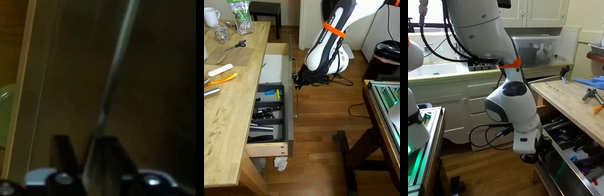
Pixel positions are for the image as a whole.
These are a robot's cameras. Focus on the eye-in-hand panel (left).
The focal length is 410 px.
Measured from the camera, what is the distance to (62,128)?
60.6cm

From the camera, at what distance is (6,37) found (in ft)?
3.154

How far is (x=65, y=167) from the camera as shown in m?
0.138

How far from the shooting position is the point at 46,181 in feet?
0.414

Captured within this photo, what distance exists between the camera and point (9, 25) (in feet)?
3.129

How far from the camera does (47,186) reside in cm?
12.4

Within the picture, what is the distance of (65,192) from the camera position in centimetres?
11.9

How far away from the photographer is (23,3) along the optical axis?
0.955m

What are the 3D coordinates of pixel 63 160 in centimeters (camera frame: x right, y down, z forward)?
(-1.2, 2.2, 14.4)

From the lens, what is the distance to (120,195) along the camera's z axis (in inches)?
5.41
